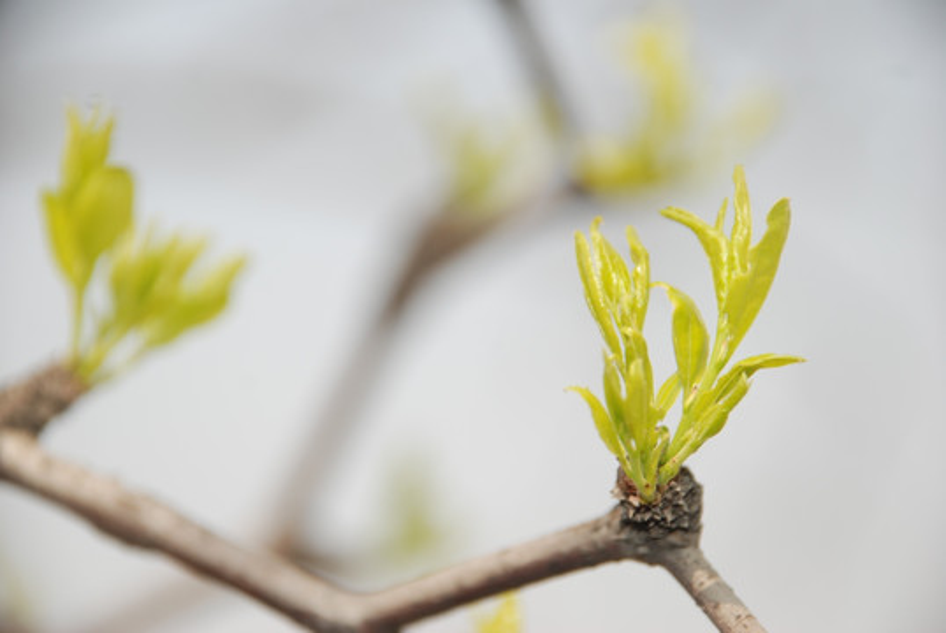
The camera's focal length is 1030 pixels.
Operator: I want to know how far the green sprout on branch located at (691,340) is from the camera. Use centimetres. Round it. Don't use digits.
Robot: twelve centimetres
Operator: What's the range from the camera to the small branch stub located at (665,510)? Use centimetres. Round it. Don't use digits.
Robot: eleven centimetres
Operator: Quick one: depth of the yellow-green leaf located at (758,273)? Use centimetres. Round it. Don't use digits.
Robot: twelve centimetres
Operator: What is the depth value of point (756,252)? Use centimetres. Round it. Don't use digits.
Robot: twelve centimetres
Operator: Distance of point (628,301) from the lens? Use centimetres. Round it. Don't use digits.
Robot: eleven centimetres
